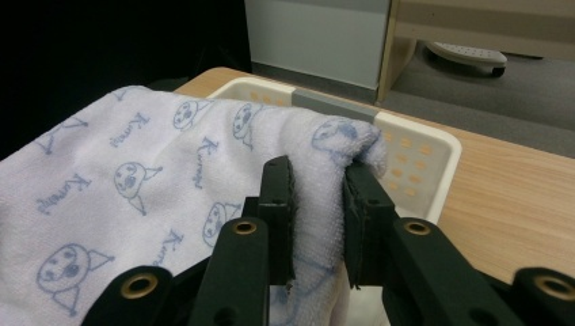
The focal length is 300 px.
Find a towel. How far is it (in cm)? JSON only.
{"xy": [125, 188], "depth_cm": 14.4}
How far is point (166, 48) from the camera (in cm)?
100.4
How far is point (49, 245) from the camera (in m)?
0.119
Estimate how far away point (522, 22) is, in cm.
98.9
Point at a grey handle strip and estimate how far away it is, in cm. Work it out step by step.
Location: (324, 105)
Opposite edges: (291, 95), (374, 118)
Span in the image = √((374 - 291)² + (118 - 95)²) = 86 px
True span ≈ 7.7 cm
Depth = focal length × true span / span in the image = 300 × 7.7 / 86 = 26.9 cm
